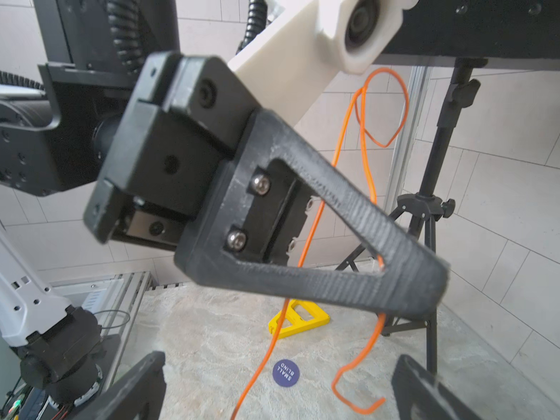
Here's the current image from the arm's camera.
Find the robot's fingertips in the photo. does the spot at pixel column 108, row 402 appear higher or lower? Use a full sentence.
In the photo, the spot at pixel column 108, row 402 appears lower than the robot's fingertips.
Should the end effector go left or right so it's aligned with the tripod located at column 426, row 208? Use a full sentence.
The lateral correction needed for the tripod located at column 426, row 208 is to the right.
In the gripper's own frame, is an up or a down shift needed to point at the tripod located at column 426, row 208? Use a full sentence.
In the gripper's own frame, pointing straight at the tripod located at column 426, row 208 requires the gripper to move down.
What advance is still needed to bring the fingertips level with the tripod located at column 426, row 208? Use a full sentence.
The forward offset of the tripod located at column 426, row 208 from the gripper's fingertips along the gripper's pointing direction is 273 mm.
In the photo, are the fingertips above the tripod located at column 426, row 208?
No.
